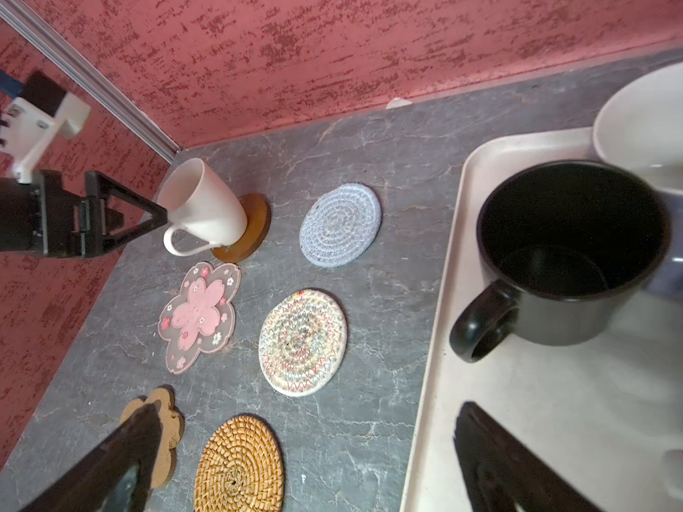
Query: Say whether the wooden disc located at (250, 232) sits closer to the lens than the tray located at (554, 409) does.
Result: no
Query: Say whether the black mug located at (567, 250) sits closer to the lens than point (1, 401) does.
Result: yes
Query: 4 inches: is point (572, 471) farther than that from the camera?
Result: yes
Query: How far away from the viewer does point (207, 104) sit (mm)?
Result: 552 millimeters
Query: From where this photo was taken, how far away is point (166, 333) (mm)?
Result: 415 millimeters
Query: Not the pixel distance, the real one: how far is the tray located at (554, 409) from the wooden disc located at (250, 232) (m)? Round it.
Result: 0.36 meters
